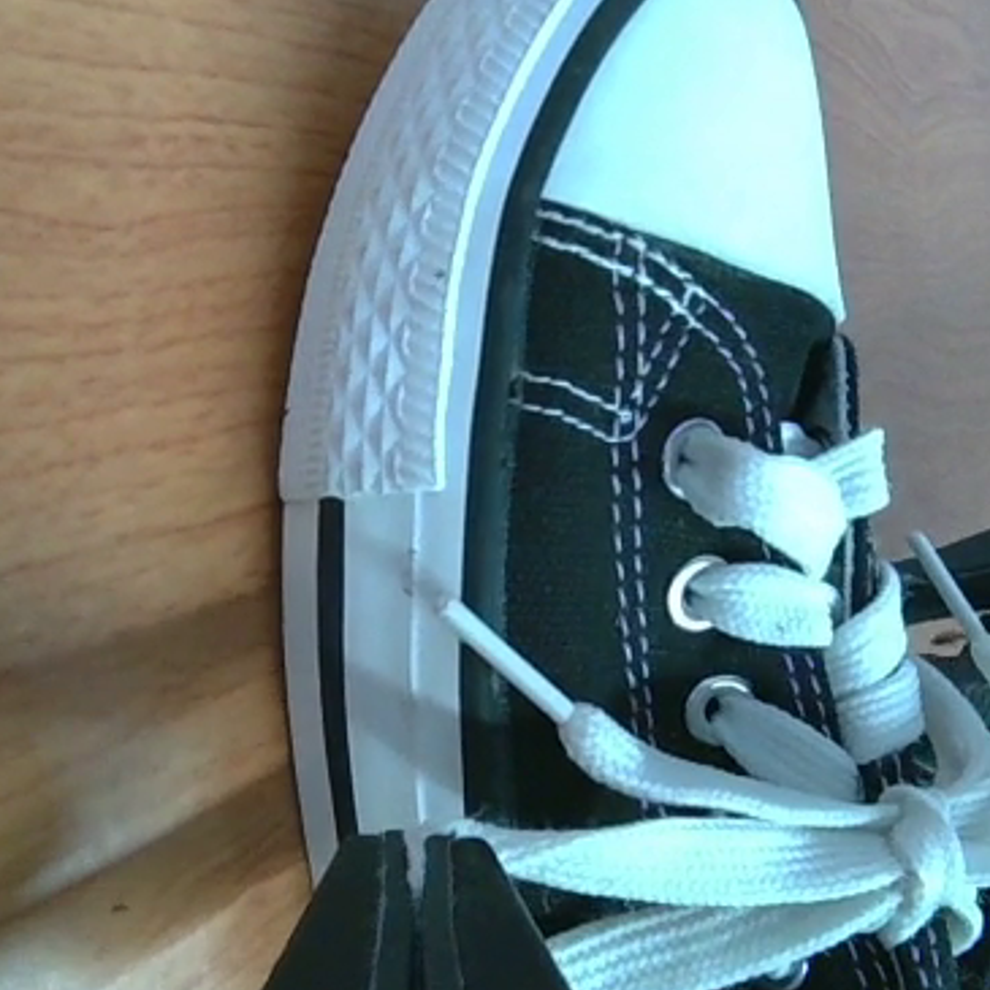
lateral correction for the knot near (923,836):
right
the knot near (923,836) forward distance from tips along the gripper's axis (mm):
17
